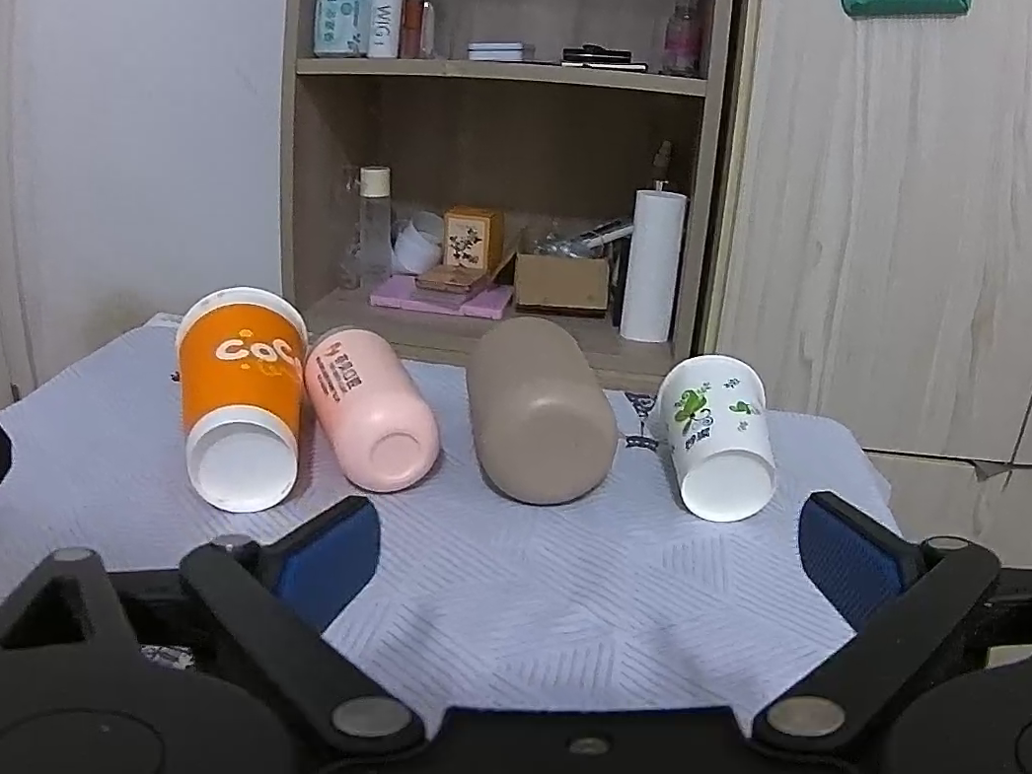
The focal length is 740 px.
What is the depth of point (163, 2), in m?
1.044
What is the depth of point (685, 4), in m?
0.900
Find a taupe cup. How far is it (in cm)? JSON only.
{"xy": [537, 411], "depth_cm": 36.2}
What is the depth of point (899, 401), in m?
0.727
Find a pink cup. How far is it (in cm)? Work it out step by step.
Location: (368, 411)
Endpoints: (323, 432), (418, 386)
Size in the image = √((418 - 323)² + (432 - 386)²) = 106 px
Real size ≈ 5.6 cm
Distance = focal length · real size / size in the image = 740 · 5.6 / 106 = 39.1 cm
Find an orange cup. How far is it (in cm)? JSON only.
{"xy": [240, 405], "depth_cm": 33.3}
